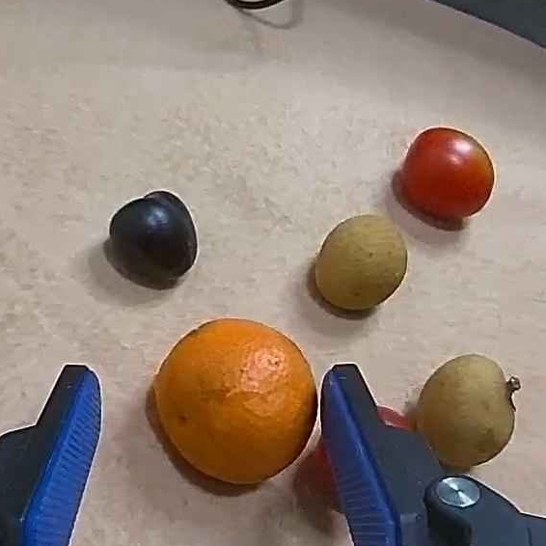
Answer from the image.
Looking through the camera, which side of the red tomato located at (445,176) does the olive-green fruit located at (359,267) sit on, left or right? Answer: left
Viewed from the camera, which direction does the red tomato located at (445,176) move if it trades places with the olive-green fruit located at (359,267): right or left? Answer: left
